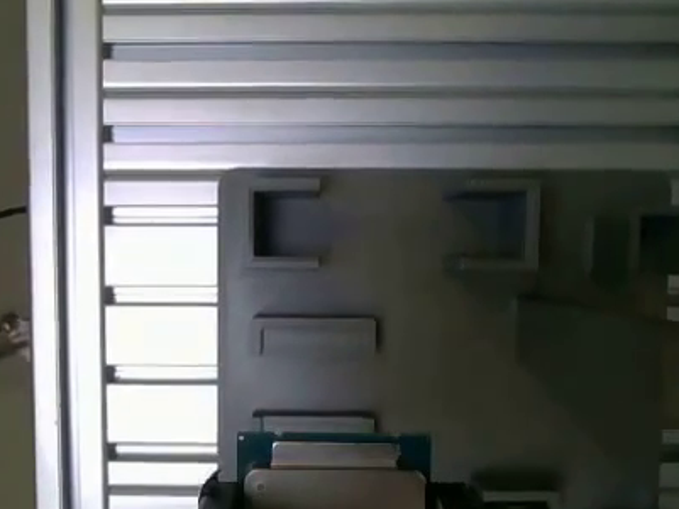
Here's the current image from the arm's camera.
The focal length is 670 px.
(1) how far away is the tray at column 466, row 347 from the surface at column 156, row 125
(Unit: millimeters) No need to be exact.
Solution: 185 mm
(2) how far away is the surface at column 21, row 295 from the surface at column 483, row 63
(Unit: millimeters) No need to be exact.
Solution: 1004 mm
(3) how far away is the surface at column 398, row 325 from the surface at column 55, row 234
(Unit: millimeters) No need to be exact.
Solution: 174 mm
